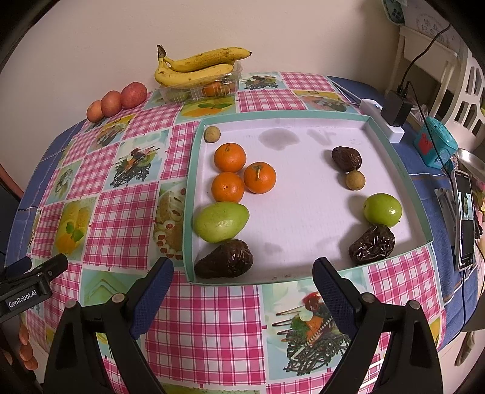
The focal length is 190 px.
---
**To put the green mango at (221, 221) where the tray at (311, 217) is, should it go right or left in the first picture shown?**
right

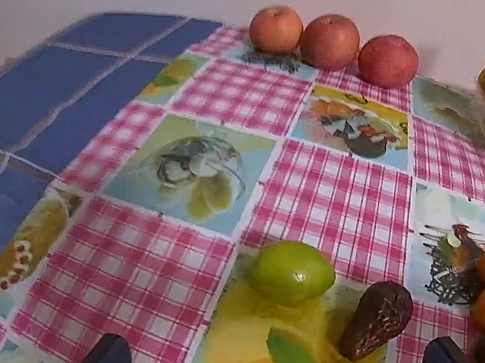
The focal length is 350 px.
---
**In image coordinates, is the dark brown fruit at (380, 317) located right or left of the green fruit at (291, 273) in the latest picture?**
right

